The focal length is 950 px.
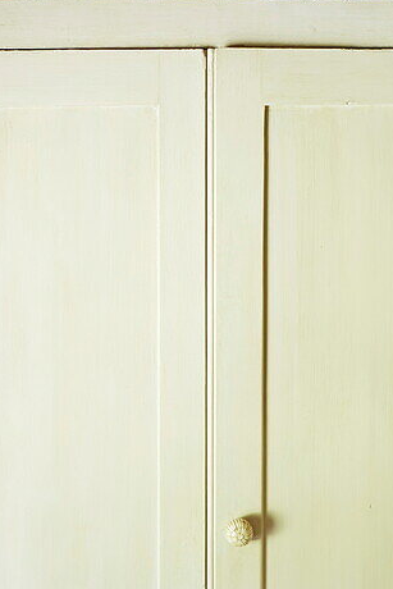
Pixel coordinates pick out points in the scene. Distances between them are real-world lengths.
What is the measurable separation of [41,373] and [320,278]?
0.49 metres

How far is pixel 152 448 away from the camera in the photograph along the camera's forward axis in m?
1.62

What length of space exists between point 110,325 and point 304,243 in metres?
0.35

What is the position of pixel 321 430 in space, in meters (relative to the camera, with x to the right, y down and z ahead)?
(0.21, 0.22, 1.61)

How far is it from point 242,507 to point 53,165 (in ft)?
2.12

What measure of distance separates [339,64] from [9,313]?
2.25ft

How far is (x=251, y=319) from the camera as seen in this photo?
5.20 ft

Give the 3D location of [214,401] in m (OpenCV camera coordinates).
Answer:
(0.03, 0.17, 1.61)

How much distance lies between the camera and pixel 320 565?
5.33 ft

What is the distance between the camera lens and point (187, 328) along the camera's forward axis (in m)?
1.60

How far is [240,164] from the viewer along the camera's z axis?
5.10 feet

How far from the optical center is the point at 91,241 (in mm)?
1598

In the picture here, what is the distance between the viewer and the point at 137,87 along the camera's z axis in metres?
1.56

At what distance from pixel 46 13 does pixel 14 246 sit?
15.4 inches

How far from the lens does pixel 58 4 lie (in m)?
1.56

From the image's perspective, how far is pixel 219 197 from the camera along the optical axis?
156 centimetres

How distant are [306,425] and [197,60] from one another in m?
0.63

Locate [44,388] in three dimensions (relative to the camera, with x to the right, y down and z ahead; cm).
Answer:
(-25, 15, 163)
